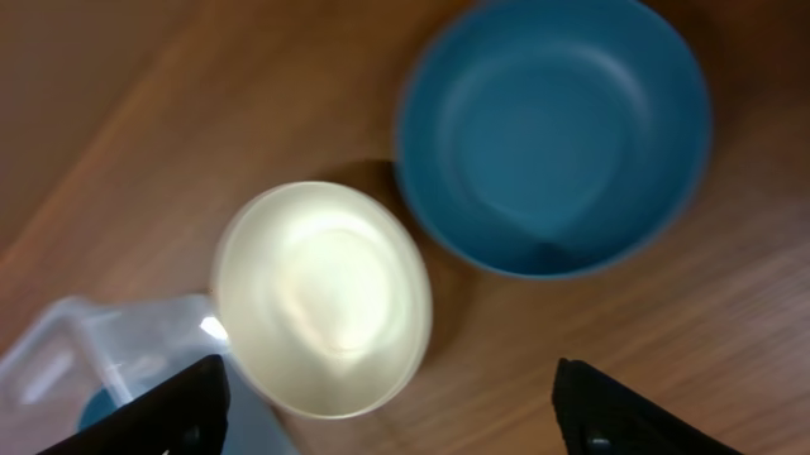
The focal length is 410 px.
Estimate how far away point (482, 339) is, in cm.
34.8
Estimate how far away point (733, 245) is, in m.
0.291
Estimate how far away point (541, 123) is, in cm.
32.6
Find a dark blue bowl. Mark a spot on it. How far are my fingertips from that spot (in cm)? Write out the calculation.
Where the fingertips would meet: pixel (400, 376), depth ≈ 9.5 cm
Dark blue bowl: pixel (554, 119), depth ≈ 32.3 cm
Ahead = object depth - fingertip depth = 32.3 - 9.5 = 22.8 cm
Right of the fingertips ≈ 12.1 cm
Down from the fingertips ≈ -11.9 cm
Straight-line distance = √(ahead² + right² + down²) = √(22.8² + 12.1² + (-11.9)²) = 28.4 cm
